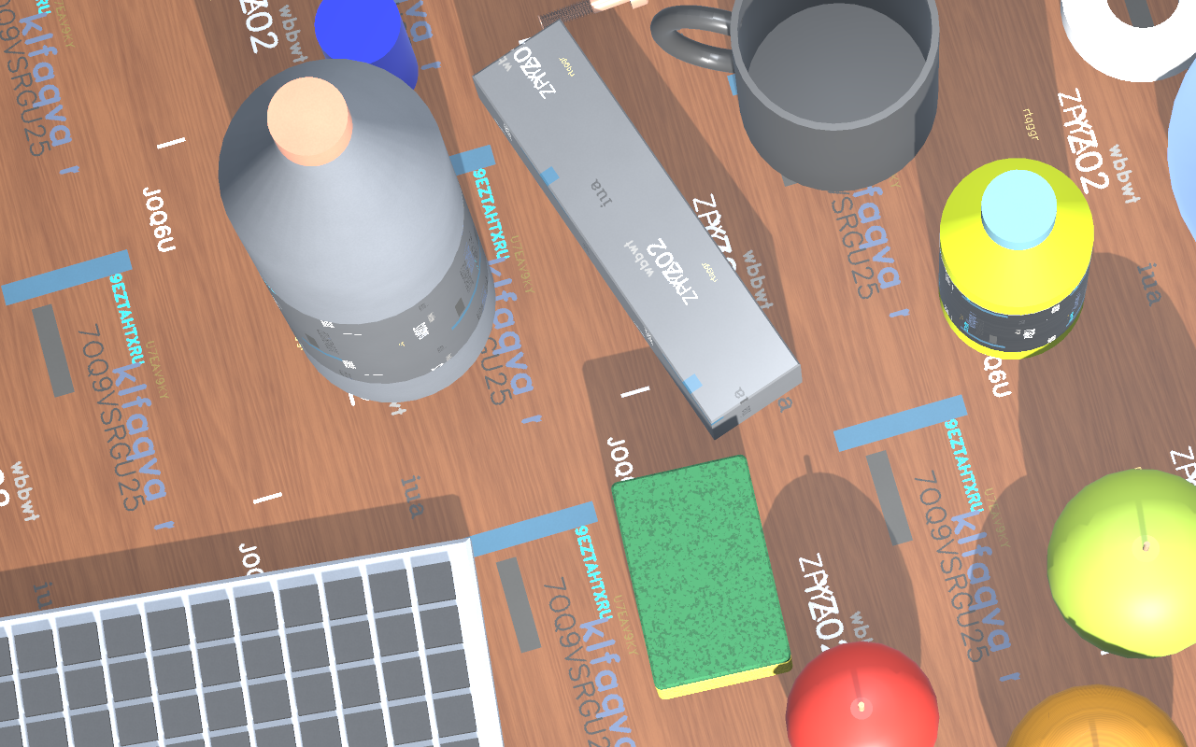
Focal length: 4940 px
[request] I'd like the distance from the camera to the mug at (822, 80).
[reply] 2.13 m
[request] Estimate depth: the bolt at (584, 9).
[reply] 2.14 m
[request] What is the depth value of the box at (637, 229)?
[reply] 2.09 m
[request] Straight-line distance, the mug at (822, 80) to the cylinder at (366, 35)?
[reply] 0.20 m
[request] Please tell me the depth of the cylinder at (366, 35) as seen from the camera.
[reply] 2.07 m
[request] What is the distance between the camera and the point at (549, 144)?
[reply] 2.10 m
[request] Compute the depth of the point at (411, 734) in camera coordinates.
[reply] 2.07 m
